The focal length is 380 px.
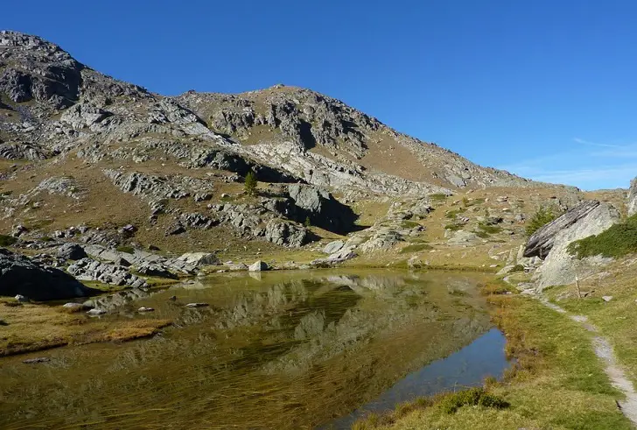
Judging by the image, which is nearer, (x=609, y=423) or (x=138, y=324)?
(x=609, y=423)

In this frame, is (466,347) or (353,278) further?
(353,278)

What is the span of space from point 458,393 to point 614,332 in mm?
14707

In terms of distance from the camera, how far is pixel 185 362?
27.5m

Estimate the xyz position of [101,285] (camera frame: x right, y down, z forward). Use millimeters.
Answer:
(-41020, 13206, 71312)

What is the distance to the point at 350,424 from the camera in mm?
17438

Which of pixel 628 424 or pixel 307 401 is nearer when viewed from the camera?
pixel 628 424

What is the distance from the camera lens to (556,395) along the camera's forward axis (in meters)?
17.1

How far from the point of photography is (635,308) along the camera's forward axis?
87.2ft

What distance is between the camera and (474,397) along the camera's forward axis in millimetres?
17250

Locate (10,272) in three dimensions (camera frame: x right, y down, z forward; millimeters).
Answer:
(-46076, 8627, 56469)

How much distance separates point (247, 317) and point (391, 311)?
53.4 ft

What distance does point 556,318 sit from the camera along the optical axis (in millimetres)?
31797

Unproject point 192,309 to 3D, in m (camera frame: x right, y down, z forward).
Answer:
(-16.00, 12.04, 48.16)

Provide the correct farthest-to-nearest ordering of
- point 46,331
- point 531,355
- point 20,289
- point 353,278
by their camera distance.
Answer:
point 353,278
point 20,289
point 46,331
point 531,355

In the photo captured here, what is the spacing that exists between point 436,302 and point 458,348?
1852 centimetres

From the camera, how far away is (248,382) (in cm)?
2305

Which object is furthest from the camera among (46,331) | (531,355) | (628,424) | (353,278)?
(353,278)

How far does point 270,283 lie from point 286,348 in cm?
4443

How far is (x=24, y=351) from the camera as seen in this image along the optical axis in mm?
31781

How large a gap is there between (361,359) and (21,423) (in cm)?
1945

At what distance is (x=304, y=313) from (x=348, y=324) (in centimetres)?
763

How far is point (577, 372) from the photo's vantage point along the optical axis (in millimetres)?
19891
